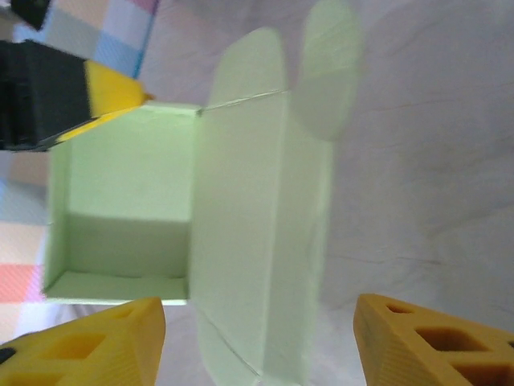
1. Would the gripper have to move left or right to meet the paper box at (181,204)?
left
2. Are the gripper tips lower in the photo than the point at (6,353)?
no
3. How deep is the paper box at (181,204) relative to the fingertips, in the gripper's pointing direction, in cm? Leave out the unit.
16.2
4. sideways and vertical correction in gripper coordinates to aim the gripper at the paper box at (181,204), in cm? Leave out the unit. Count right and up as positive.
-6.2, -5.0
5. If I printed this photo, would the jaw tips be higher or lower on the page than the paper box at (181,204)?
lower
